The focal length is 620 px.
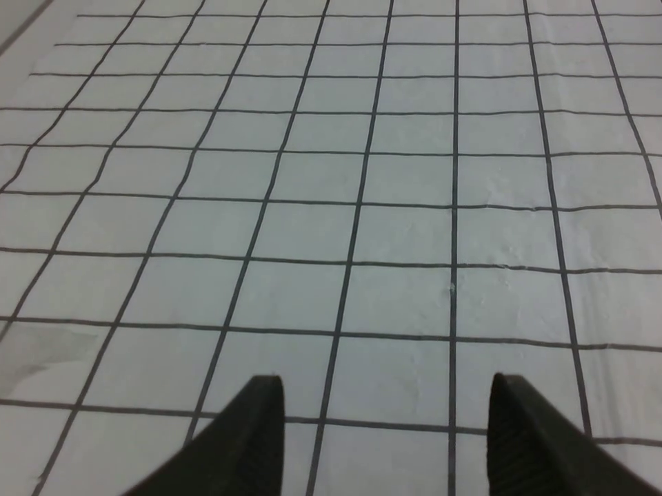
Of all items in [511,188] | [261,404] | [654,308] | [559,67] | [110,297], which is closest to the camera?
[261,404]

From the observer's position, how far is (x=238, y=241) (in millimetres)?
305

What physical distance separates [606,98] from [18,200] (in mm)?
333

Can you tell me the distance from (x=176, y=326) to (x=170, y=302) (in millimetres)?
15

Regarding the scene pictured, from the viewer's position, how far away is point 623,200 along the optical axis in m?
0.30

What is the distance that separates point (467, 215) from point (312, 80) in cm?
15.3

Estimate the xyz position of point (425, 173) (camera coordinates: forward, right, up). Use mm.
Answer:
(327, 50, 39)

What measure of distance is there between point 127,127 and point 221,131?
5.8 cm

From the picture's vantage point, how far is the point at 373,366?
249 mm

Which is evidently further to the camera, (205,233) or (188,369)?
(205,233)

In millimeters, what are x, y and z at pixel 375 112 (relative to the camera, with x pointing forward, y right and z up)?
(369, 26, 80)

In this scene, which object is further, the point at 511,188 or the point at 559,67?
the point at 559,67

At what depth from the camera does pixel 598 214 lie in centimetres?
29.6

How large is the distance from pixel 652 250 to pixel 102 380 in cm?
24.5

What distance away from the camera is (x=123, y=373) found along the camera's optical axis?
10.15 inches

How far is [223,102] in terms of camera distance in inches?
15.36

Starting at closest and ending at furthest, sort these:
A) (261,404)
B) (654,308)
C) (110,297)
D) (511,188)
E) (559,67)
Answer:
(261,404) < (654,308) < (110,297) < (511,188) < (559,67)

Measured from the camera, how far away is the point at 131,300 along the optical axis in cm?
28.5

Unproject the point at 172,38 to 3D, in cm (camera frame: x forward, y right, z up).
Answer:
(45.1, -11.2, 14.9)

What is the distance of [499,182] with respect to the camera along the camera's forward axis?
31.8 cm

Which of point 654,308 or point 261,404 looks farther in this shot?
point 654,308

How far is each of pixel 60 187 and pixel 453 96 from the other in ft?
0.75

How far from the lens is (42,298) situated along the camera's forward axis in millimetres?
290
